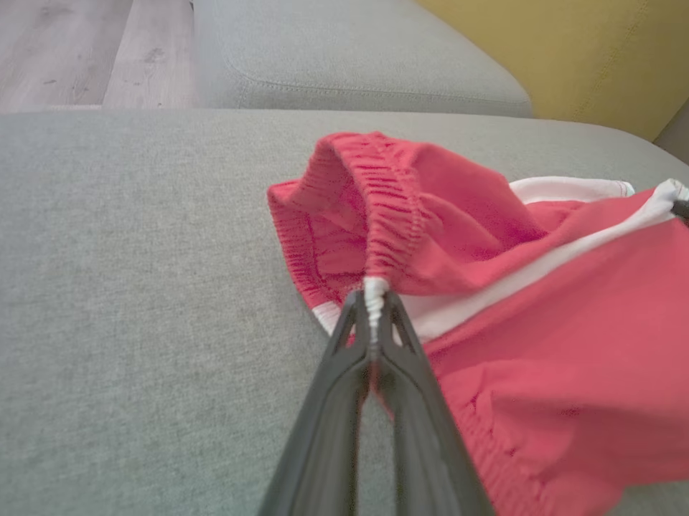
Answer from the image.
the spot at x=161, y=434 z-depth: 0.131 m
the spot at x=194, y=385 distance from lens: 0.144 m
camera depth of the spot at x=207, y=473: 0.125 m
